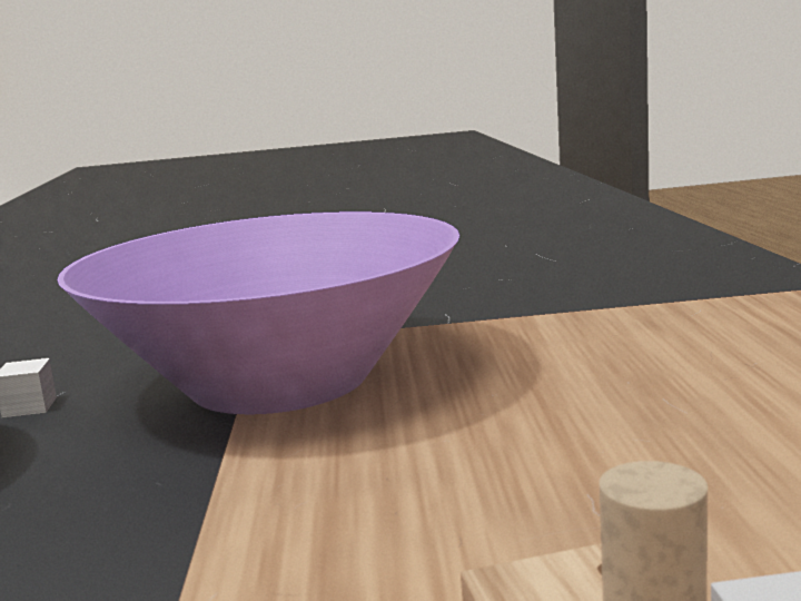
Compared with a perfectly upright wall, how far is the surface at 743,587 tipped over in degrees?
90
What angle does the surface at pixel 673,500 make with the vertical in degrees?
90
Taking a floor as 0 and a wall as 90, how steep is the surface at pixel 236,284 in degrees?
53
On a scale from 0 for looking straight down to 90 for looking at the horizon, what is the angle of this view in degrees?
75
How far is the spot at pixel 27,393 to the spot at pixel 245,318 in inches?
6
